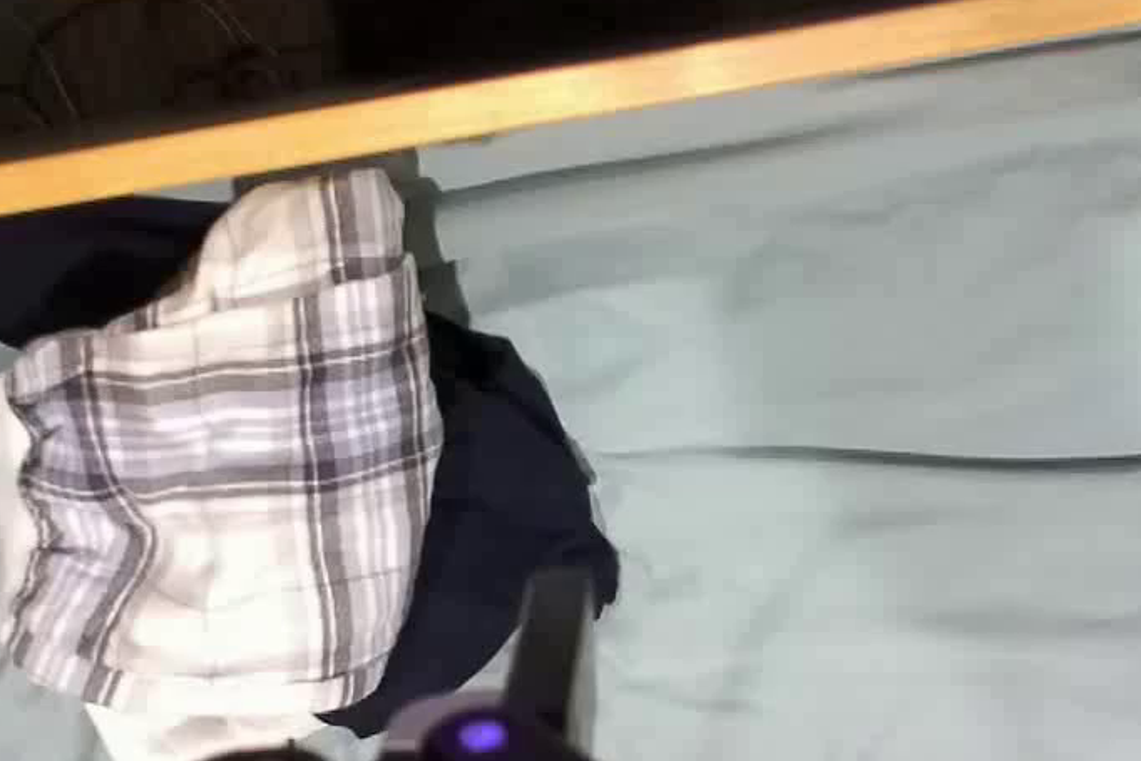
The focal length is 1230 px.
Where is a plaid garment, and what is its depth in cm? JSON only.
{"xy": [216, 429], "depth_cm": 54.8}
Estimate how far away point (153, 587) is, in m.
0.558
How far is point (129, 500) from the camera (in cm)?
55.8
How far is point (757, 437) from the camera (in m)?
0.659
